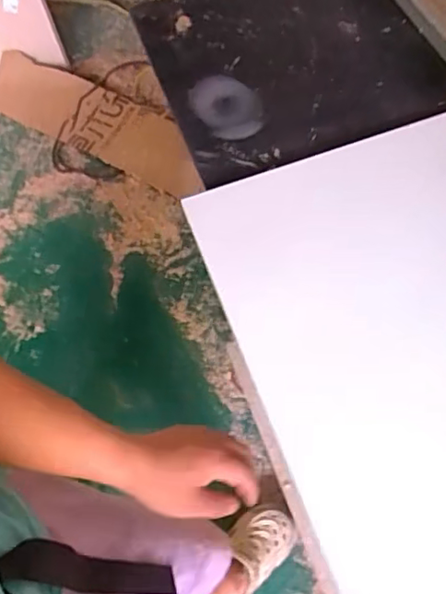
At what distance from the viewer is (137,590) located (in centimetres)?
57.8

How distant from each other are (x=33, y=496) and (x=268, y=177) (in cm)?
41.8

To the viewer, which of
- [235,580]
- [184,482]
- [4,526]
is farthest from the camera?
[235,580]

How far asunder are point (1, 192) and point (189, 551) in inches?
56.08

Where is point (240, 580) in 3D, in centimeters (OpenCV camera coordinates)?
(3.5, 56.0, 114.6)

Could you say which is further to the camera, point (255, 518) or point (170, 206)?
point (170, 206)

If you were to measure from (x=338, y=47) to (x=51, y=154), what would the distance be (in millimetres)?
1279

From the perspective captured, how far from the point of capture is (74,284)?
1.63 m

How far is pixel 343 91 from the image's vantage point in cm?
78.3

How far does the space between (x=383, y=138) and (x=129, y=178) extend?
47.25 inches

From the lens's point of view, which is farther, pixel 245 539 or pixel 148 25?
pixel 245 539

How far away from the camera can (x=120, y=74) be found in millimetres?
2008

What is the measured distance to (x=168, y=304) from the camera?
5.114ft

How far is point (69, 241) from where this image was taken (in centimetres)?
168.7

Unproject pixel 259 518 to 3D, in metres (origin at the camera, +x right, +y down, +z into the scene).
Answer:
(0.080, 0.475, 1.235)

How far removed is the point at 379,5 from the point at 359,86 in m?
0.15

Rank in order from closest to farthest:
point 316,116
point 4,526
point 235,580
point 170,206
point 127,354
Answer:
point 4,526, point 316,116, point 235,580, point 127,354, point 170,206

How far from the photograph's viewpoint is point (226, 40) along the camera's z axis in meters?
0.83

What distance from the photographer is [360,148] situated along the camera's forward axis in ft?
2.26

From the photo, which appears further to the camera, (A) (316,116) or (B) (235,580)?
(B) (235,580)

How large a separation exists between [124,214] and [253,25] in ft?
3.19

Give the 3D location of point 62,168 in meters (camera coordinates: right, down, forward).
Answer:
(-0.504, -0.409, 1.840)

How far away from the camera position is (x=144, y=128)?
1.83 m
